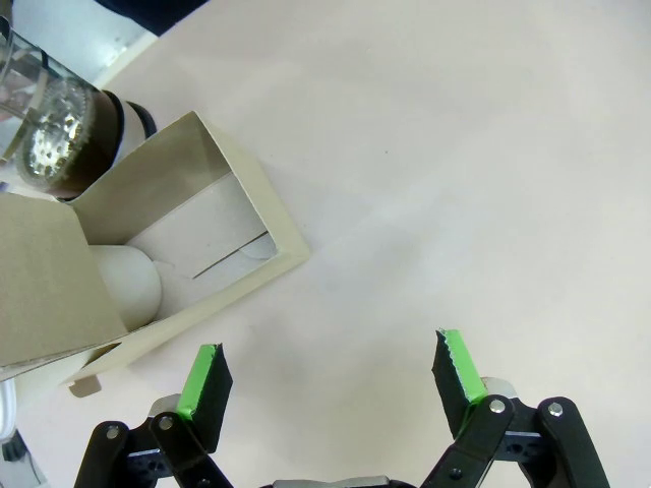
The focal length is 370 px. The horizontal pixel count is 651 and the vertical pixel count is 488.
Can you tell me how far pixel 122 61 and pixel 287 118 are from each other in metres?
1.631

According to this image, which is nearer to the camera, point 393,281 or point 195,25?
point 393,281

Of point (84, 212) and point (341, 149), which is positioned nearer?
point (84, 212)

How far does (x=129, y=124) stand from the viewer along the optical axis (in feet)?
0.778

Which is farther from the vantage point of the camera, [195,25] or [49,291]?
[195,25]

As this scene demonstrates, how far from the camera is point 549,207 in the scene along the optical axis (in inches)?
8.76

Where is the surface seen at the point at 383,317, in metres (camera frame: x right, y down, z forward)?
(0.038, 0.044, 0.233)

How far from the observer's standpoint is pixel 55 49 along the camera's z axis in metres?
1.483

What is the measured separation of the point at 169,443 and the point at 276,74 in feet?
0.836

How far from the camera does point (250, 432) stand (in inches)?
9.41

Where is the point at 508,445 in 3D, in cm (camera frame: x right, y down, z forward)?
(5.1, 5.5, 8.4)

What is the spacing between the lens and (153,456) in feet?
0.277

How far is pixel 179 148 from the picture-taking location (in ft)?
0.621

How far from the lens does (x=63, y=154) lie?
0.613 feet

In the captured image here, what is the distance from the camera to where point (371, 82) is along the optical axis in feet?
0.810

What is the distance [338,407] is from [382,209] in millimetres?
135

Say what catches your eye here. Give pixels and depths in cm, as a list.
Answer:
- carrier (178,218): 25.9 cm
- drink (70,183): 20.6 cm
- carafe (47,121): 16.9 cm

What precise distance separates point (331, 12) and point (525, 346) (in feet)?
0.955
